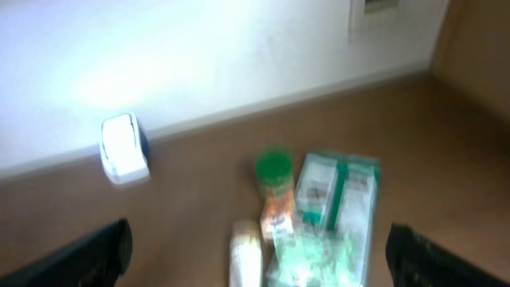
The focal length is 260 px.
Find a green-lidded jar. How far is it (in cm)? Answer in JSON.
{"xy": [273, 164], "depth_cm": 44.4}
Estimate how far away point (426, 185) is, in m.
0.46
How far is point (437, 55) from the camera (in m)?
0.67
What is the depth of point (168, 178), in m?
0.58
